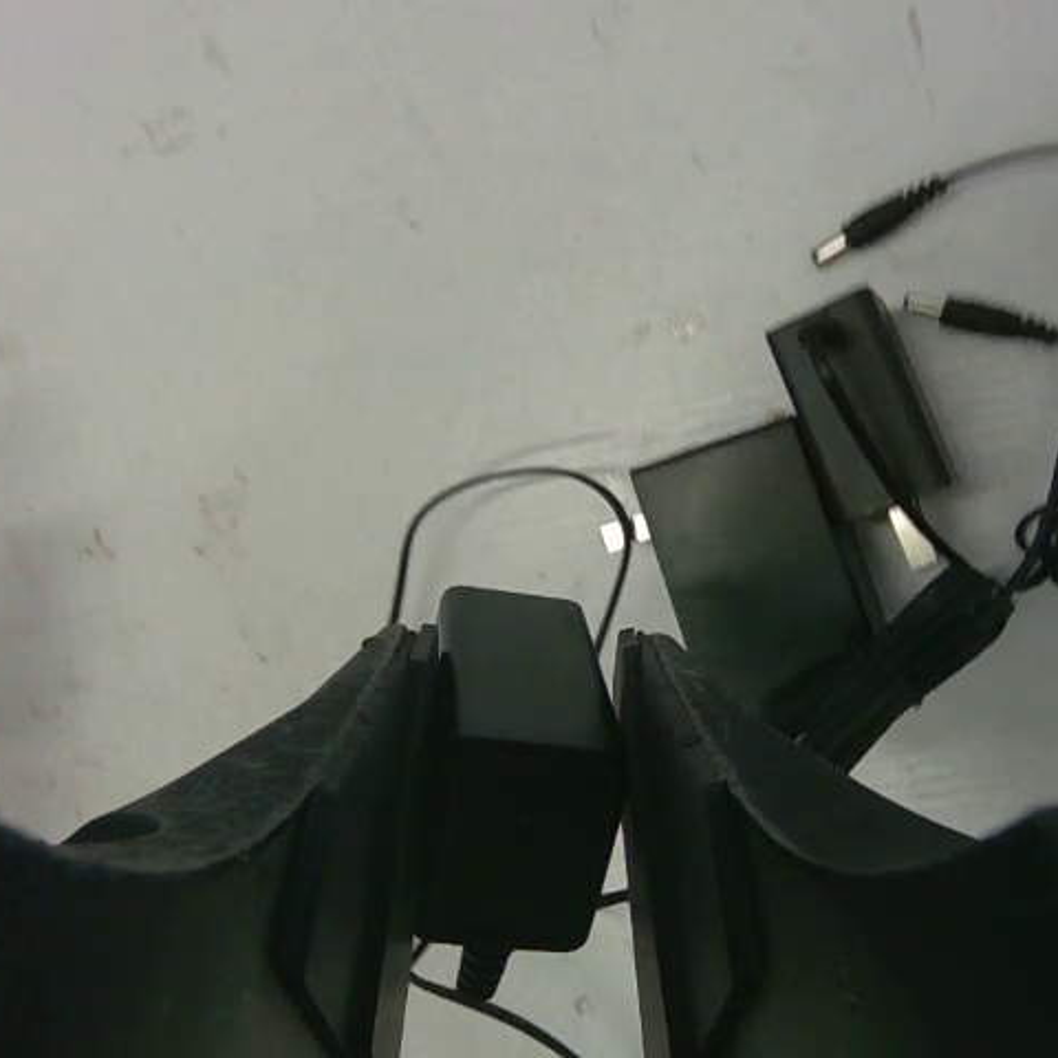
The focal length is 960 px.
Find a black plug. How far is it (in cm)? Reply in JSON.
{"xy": [516, 761], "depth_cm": 12.2}
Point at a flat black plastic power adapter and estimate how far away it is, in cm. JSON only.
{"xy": [730, 552], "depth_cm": 23.1}
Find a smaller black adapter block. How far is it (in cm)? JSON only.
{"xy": [862, 395], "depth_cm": 21.3}
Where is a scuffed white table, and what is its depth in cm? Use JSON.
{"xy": [168, 245], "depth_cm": 35.3}
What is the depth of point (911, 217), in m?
0.238
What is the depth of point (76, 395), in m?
0.380
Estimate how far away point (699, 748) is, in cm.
9.3
